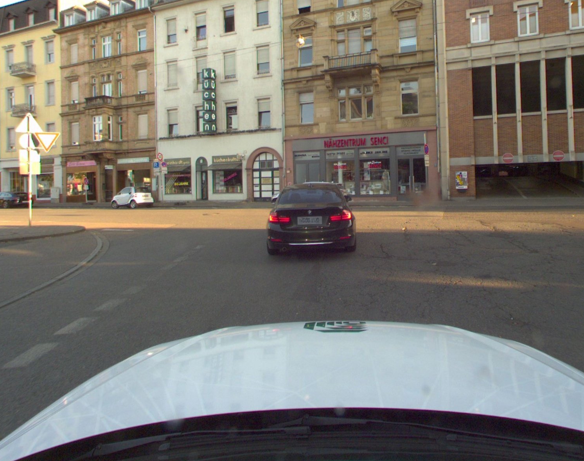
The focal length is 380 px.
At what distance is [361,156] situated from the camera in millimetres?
24541

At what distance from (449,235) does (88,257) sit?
8373mm

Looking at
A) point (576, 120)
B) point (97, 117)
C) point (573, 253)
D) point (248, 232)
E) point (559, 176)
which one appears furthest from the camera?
point (97, 117)

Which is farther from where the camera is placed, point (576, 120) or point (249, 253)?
point (576, 120)

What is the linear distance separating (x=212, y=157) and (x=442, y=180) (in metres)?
17.2

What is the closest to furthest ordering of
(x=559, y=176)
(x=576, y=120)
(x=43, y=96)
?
(x=576, y=120), (x=559, y=176), (x=43, y=96)

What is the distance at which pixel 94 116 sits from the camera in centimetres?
3365

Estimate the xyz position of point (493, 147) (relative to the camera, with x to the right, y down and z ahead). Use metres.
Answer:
(12.07, -4.83, 21.14)

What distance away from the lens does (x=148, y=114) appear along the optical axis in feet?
105

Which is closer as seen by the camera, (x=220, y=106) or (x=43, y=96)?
(x=220, y=106)

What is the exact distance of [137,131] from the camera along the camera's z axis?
32.8m

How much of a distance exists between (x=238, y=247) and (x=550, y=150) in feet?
65.2

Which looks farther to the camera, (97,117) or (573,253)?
(97,117)

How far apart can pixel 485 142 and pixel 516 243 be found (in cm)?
1603

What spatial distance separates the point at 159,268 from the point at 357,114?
2588cm

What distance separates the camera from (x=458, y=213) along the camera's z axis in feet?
46.3

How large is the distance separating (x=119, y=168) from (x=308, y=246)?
103 feet

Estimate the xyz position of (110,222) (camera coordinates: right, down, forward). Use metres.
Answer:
(-7.49, -0.43, 16.86)

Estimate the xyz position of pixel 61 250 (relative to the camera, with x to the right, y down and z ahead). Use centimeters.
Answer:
(-570, 41, 1030)

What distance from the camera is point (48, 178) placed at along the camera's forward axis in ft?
138

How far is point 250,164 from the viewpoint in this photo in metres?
28.3

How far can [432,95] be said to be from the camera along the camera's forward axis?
22.1 metres

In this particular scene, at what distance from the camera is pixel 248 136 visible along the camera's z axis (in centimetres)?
2810
